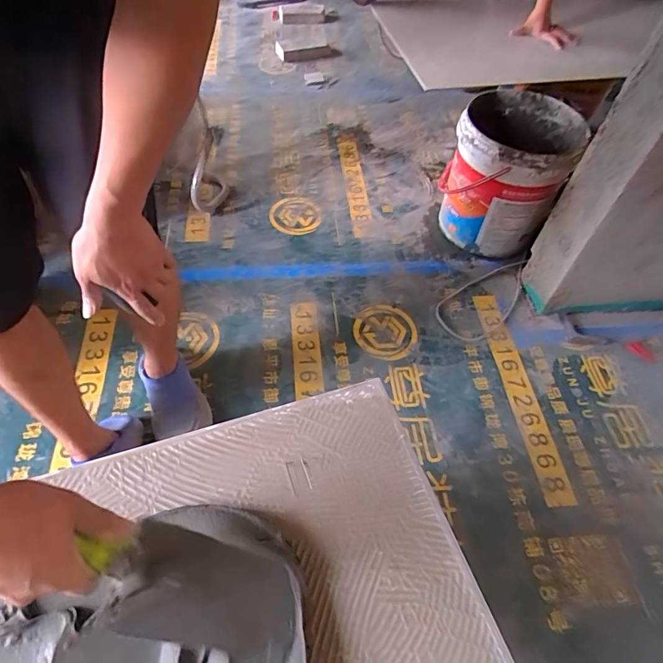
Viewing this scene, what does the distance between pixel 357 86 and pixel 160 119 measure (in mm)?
1563

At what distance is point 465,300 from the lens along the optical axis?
1210 millimetres

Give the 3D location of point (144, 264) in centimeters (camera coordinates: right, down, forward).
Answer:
(-22.7, -8.2, 55.2)

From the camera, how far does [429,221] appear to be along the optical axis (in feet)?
4.647

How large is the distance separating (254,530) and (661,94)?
0.896 meters

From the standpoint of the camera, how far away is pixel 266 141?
1.621 meters

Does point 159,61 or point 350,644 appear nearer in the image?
point 159,61

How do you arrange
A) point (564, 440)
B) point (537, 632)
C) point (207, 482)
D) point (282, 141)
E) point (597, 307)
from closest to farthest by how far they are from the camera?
point (207, 482), point (537, 632), point (564, 440), point (597, 307), point (282, 141)

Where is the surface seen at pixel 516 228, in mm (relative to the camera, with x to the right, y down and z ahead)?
(492, -273, 1205)

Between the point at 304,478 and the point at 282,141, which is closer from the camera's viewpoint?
the point at 304,478

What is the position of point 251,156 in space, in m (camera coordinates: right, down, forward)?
(-0.277, -0.603, 1.566)

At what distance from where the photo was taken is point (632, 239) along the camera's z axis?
1.000 m

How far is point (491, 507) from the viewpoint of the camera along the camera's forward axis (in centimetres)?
90.0

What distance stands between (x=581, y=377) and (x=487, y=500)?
16.29 inches

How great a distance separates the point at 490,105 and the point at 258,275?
0.763 m

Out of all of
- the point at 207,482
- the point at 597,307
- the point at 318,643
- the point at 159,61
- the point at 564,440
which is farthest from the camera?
the point at 597,307

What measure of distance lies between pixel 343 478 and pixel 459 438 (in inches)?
19.41

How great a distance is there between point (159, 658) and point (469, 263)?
1.123 meters

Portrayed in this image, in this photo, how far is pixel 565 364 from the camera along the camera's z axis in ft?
3.655

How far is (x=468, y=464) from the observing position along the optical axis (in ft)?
3.086

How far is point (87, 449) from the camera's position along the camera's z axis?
80.1 centimetres

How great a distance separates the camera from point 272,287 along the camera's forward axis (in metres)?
1.200

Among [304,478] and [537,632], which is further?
[537,632]
